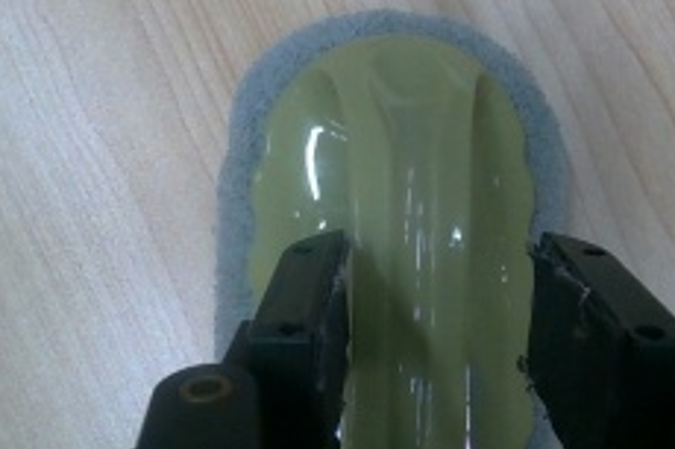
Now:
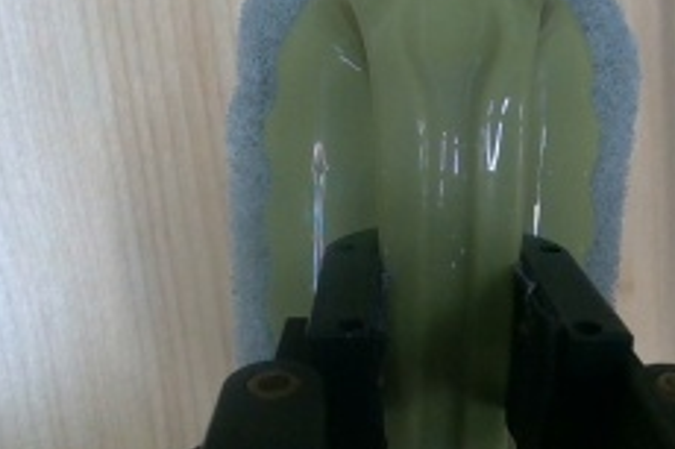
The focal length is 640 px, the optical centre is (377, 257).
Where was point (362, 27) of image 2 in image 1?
moved
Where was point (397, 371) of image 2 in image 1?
moved
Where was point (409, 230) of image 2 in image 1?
moved
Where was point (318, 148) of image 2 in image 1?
moved
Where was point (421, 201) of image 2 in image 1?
moved
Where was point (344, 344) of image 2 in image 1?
on the gripper
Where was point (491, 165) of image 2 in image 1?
moved
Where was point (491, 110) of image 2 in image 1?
moved
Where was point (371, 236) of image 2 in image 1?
moved
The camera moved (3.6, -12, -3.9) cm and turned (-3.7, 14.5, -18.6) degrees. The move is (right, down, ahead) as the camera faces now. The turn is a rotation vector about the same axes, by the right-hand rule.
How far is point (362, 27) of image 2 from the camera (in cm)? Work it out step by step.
Same point in image 1: it moved, so can't triangulate
Depth ≈ 9.0 cm
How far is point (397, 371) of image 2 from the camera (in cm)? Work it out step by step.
Same point in image 1: it moved, so can't triangulate
Depth ≈ 9.4 cm
